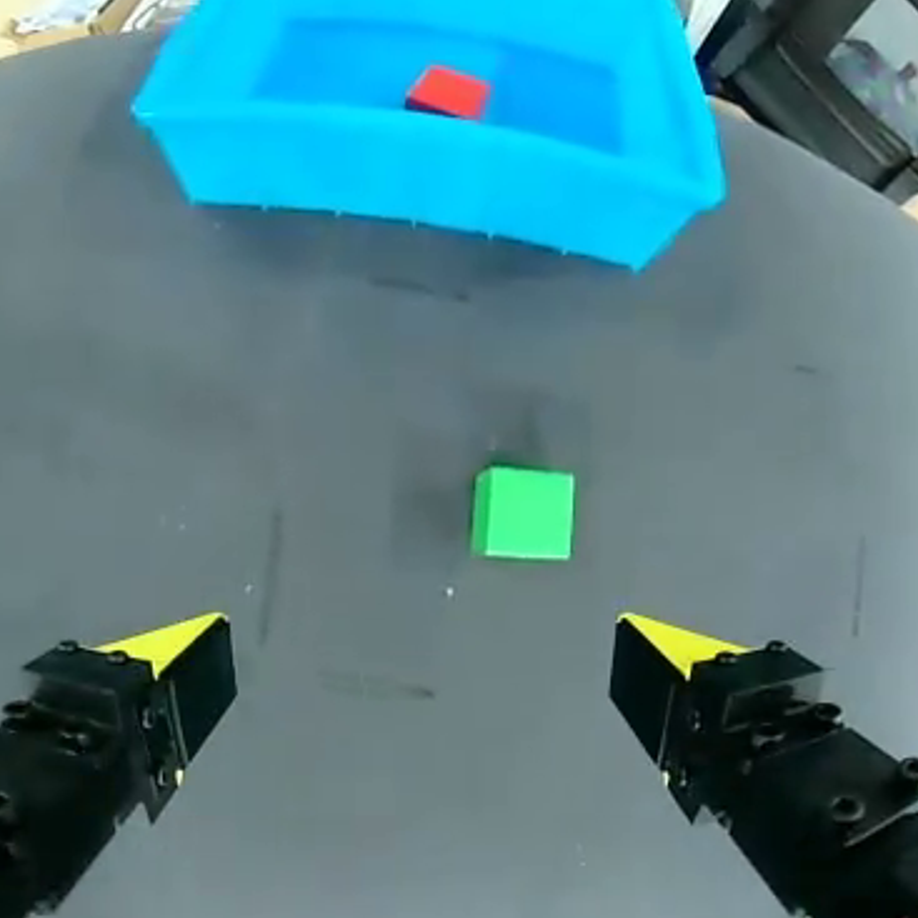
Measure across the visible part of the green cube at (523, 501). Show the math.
Real size: about 3.0 cm
Edge pixels: (520, 560), (525, 467)
Size in the image = sqrt((525 - 520)^2 + (560 - 467)^2) = 93 px
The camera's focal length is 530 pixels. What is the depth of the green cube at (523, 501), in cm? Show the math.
Distance = focal length * real size / size in the image = 530 * 3.0 / 93 = 17.1 cm
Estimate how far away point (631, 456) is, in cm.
20.7
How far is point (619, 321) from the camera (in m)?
0.218
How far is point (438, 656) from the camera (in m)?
0.184
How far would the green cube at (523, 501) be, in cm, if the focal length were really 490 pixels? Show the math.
Distance = focal length * real size / size in the image = 490 * 3.0 / 93 = 15.8 cm
